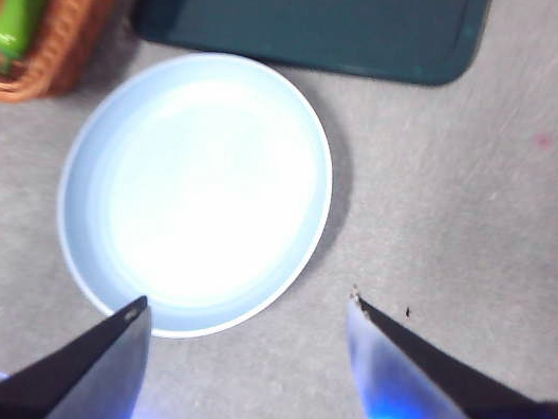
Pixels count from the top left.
* **end effector tip to the basket @ [77, 38] distance:** 32 centimetres
* **gripper-frame up/down to the dark green tray @ [327, 12]:** 8 centimetres up
* **the dark green tray @ [327, 12] axial distance ahead of gripper:** 28 centimetres
* **the dark green tray @ [327, 12] side relative to gripper (left/right):** right
